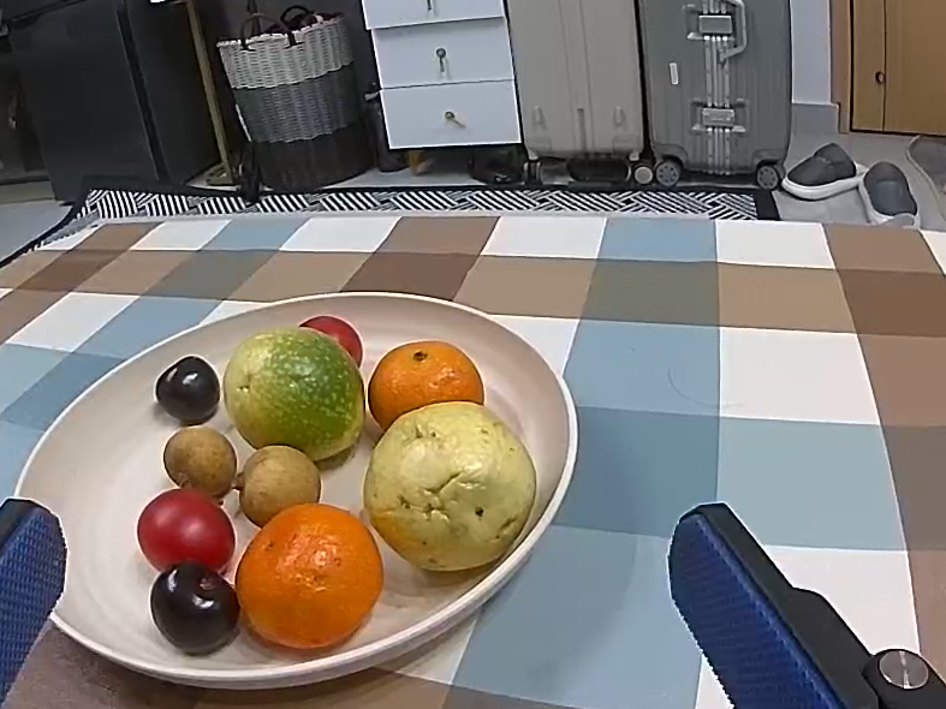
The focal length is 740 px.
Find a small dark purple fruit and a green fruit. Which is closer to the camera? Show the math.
Small dark purple fruit: at (196, 608), depth ≈ 18.8 cm
Green fruit: at (296, 391), depth ≈ 24.2 cm
Depths: 18.8 < 24.2
Closer to the camera: small dark purple fruit
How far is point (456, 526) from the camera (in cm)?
18.4
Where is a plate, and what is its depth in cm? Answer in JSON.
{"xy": [95, 466], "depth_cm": 27.7}
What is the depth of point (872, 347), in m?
0.266
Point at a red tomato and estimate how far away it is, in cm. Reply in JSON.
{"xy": [183, 526], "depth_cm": 21.1}
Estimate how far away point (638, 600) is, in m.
0.191
